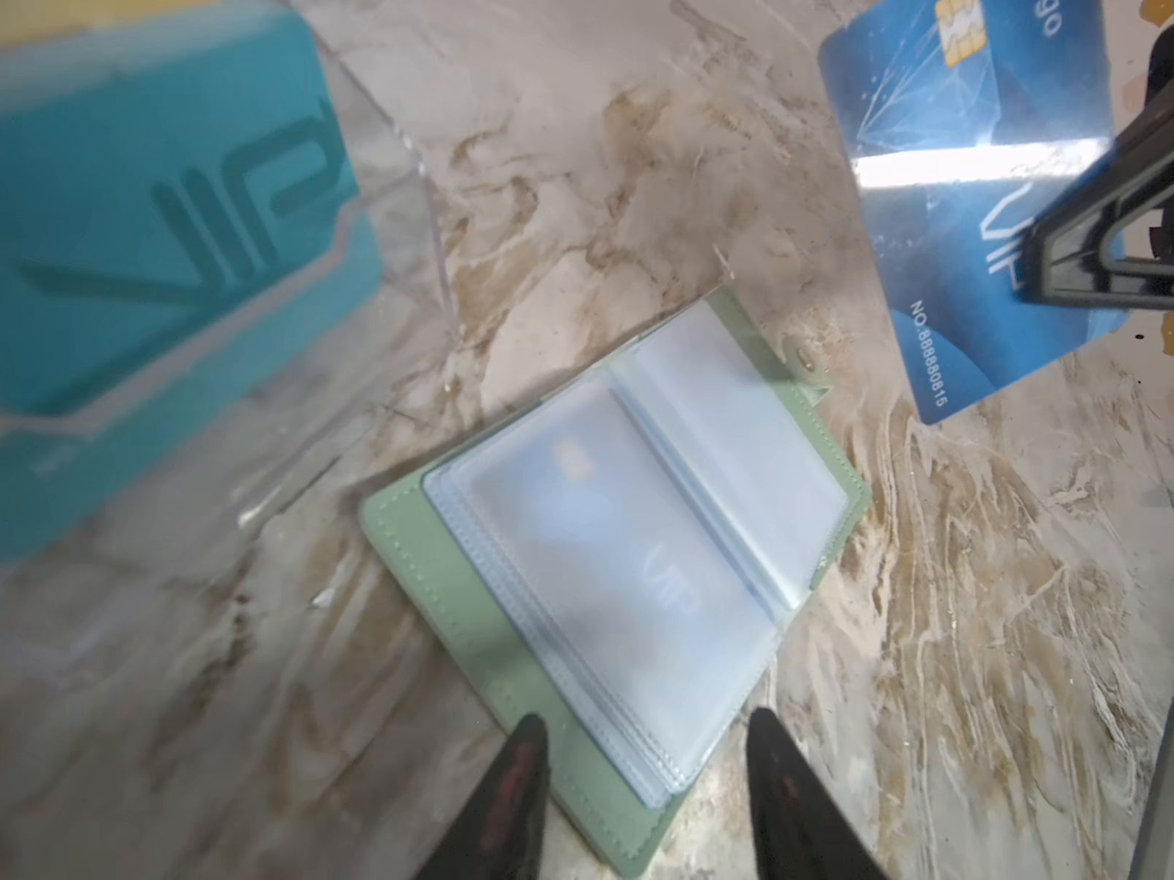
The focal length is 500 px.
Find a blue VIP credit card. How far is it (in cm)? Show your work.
Location: (966, 86)
Opposite edges: (865, 224), (1098, 158)
Size in pixels = sqrt((1098 - 865)^2 + (224 - 158)^2) = 242 px
Physical size ≈ 5.2 cm
Distance from the camera = focal length * physical size / size in pixels = 500 * 5.2 / 242 = 10.7 cm
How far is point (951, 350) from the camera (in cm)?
12.4
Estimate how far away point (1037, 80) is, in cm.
10.5
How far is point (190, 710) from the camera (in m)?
0.09
